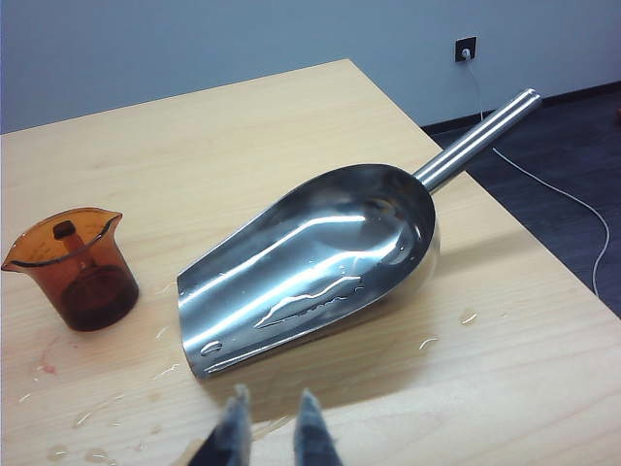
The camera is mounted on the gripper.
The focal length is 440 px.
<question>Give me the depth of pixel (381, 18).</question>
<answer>168.9 cm.</answer>
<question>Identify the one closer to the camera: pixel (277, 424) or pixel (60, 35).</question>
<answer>Pixel (277, 424).</answer>
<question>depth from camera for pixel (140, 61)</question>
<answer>151.7 cm.</answer>
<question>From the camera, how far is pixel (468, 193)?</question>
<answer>35.1 cm.</answer>
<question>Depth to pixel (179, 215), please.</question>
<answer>38.9 cm.</answer>
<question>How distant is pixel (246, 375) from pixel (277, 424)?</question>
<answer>3.6 cm.</answer>
